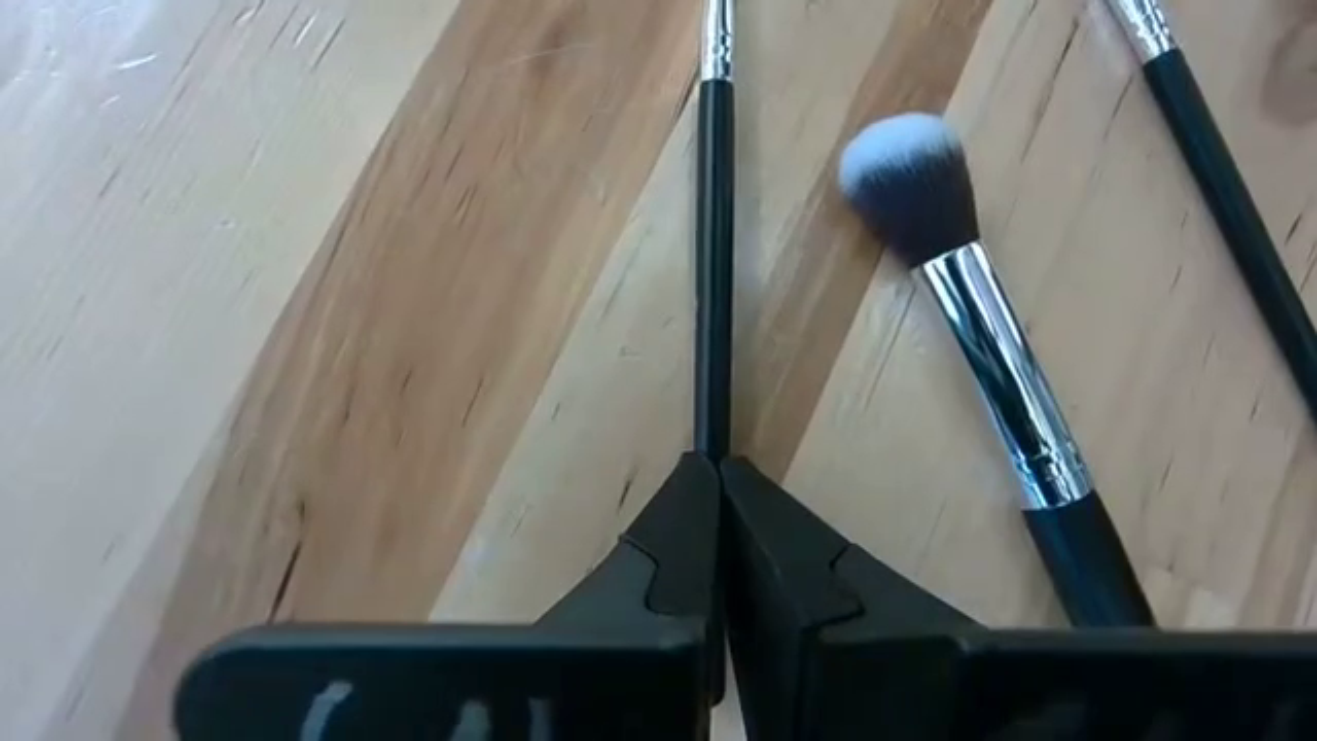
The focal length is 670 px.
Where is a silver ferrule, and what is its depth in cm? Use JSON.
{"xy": [957, 274], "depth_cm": 9.6}
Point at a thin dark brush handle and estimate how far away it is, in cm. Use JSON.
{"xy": [1077, 538], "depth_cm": 9.5}
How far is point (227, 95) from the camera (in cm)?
9.3
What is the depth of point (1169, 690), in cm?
3.6
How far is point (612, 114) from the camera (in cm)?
9.5
